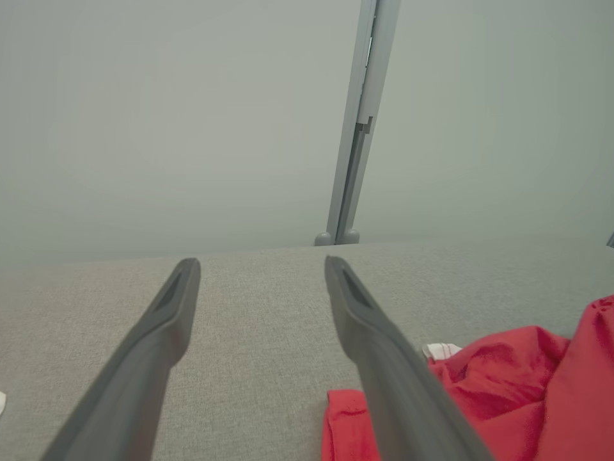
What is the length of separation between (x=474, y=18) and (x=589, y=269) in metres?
0.503

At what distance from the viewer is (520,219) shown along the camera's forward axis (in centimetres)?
95.6

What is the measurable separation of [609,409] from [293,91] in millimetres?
589

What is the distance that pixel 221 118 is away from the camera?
0.580m

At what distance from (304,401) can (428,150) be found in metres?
0.678

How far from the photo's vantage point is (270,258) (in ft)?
1.341

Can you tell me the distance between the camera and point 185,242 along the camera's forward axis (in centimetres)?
66.6

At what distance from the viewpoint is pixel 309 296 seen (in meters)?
0.334

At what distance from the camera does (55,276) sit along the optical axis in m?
0.331

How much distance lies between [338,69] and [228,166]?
0.909ft

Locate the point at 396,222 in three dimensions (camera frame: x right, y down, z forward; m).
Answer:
(0.225, -0.020, 0.835)

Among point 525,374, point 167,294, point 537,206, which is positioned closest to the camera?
point 167,294

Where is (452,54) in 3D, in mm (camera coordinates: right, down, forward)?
(289, -352, 669)

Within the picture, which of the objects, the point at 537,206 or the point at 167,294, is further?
the point at 537,206

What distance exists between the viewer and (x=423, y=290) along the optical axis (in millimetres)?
369

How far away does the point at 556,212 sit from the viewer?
984 millimetres

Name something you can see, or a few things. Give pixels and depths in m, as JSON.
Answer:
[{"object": "wall", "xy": [115, 128], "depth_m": 0.525}]

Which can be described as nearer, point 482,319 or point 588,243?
point 482,319
